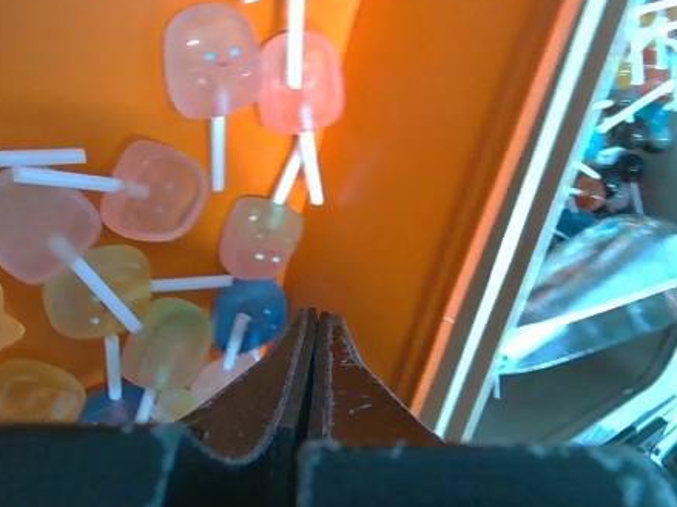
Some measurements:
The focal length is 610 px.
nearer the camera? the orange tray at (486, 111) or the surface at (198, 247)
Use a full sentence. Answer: Comparing the orange tray at (486, 111) with the surface at (198, 247), the nearer to the camera is the orange tray at (486, 111).
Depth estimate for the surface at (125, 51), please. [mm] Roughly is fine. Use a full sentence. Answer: The surface at (125, 51) is at a depth of 120 mm.
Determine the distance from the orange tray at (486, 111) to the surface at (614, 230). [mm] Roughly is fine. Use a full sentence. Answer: A string stretched from the orange tray at (486, 111) to the surface at (614, 230) would measure 111 mm.
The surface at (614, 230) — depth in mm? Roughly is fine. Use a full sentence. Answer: Measured from the camera, the surface at (614, 230) is 218 mm away.
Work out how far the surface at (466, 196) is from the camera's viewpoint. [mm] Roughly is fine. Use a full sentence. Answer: In this image, the depth of the surface at (466, 196) is roughly 138 mm.
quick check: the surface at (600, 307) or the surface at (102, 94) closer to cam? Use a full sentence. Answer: The surface at (600, 307) and the surface at (102, 94) differ in depth, and the closer of them is the surface at (102, 94).
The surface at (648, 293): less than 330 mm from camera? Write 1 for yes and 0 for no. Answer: 1
